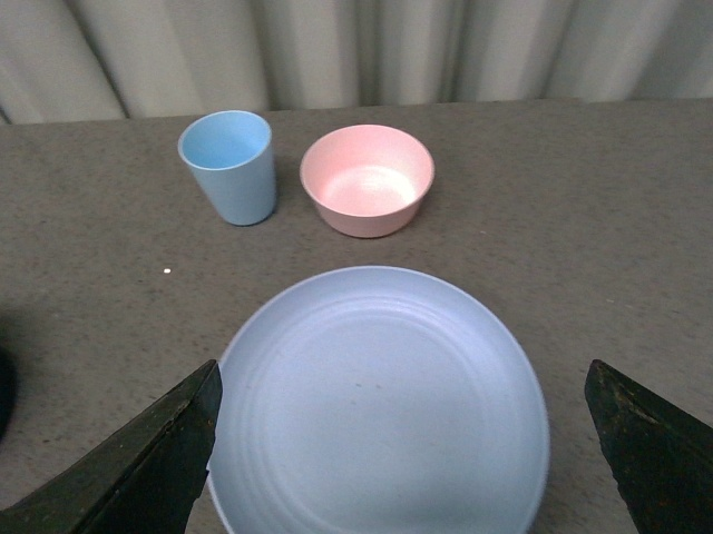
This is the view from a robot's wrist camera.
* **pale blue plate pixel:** (380, 402)
